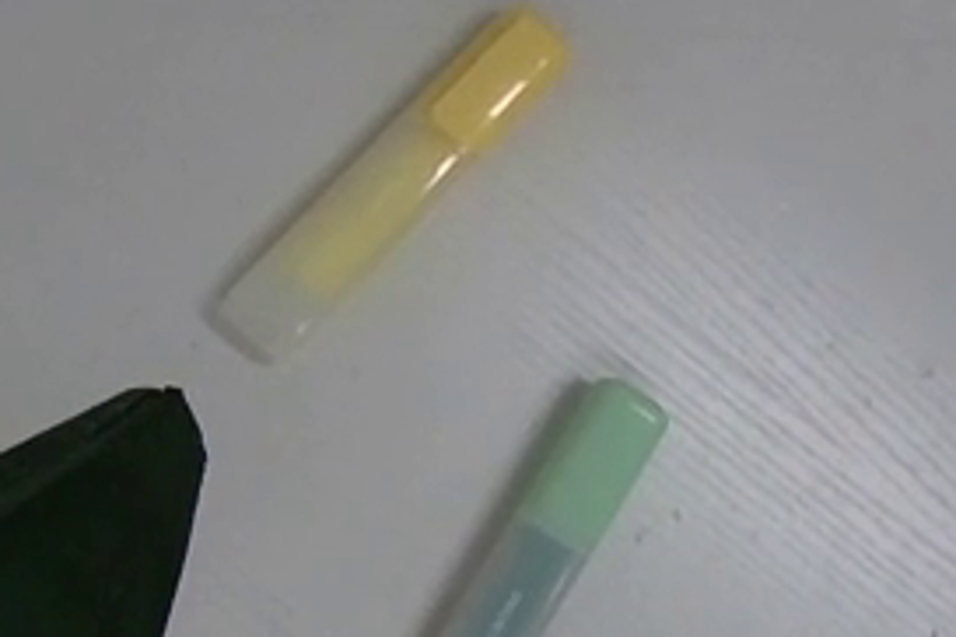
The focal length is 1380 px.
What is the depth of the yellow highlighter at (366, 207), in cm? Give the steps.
Real size ≈ 12.0 cm
Endpoints: (235, 343), (547, 22)
Size in pixels = sqrt((547 - 235)^2 + (343 - 22)^2) = 448 px
Depth = focal length * real size / size in pixels = 1380 * 12.0 / 448 = 37.0 cm
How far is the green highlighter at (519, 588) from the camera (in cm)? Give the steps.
Real size ≈ 2.8 cm
Endpoints: (468, 558), (555, 610)
Size in pixels = sqrt((555 - 468)^2 + (610 - 558)^2) = 101 px
Depth = focal length * real size / size in pixels = 1380 * 2.8 / 101 = 38.3 cm
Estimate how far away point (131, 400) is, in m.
0.14
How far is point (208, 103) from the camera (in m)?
0.36
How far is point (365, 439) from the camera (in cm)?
36.1
